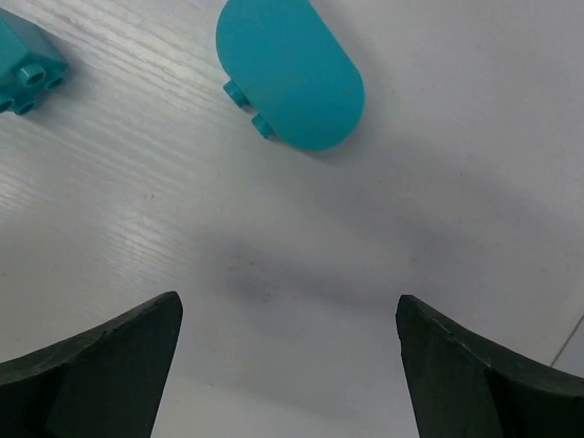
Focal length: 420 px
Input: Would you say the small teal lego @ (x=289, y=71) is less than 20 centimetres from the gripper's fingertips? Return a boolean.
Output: true
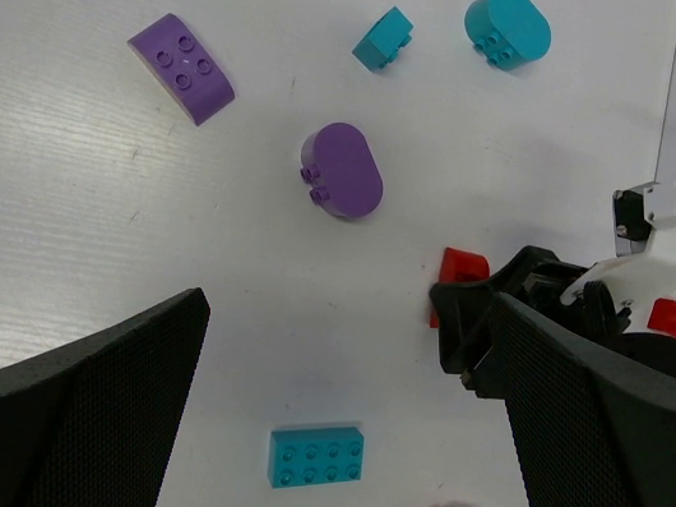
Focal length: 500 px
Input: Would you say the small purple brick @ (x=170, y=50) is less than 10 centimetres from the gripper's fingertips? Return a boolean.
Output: false
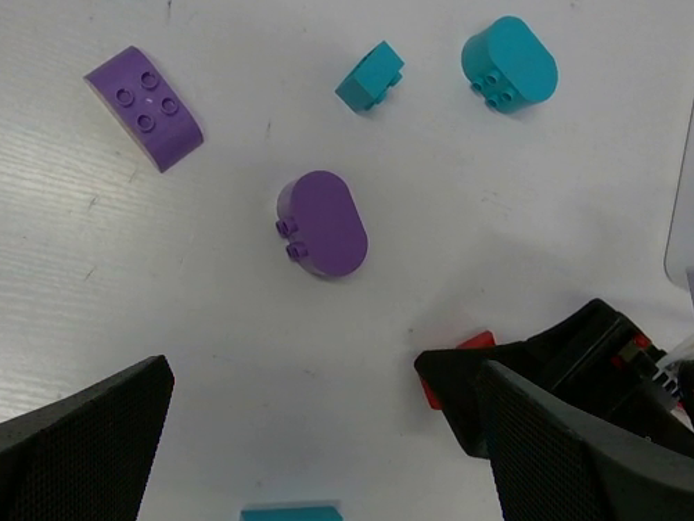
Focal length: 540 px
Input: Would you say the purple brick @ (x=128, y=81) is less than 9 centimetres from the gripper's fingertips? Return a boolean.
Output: false
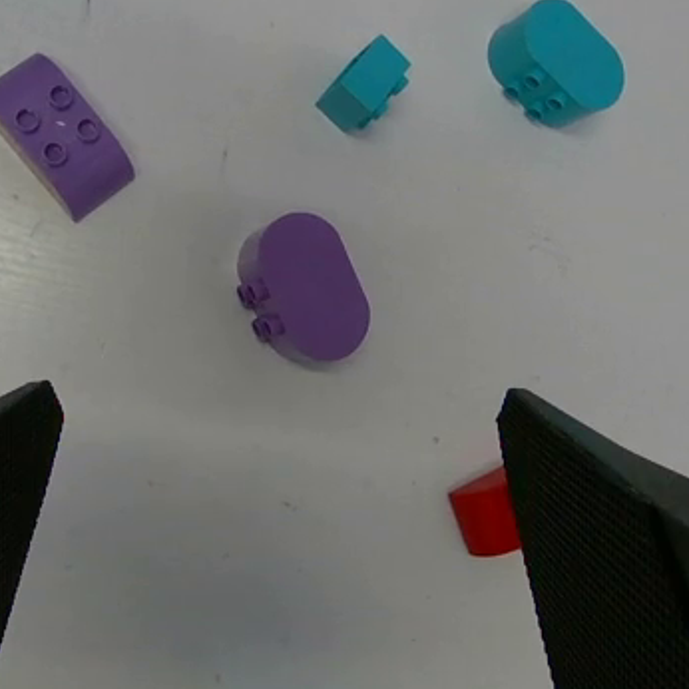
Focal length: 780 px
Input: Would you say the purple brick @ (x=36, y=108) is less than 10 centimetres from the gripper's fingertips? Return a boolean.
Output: false
